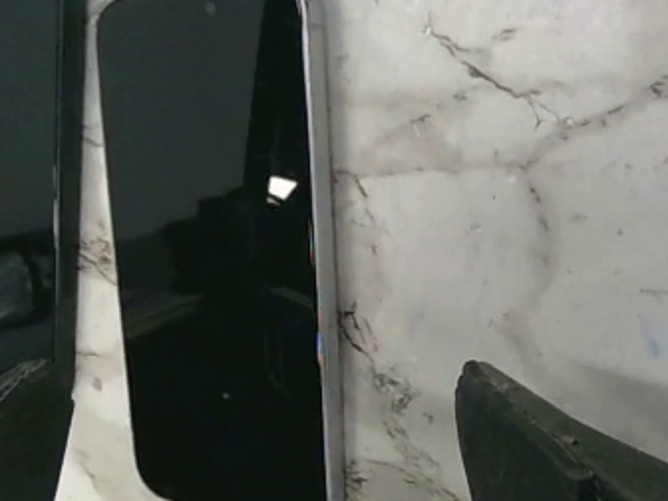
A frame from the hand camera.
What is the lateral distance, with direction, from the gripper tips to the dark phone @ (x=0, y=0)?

Left 8.1 centimetres.

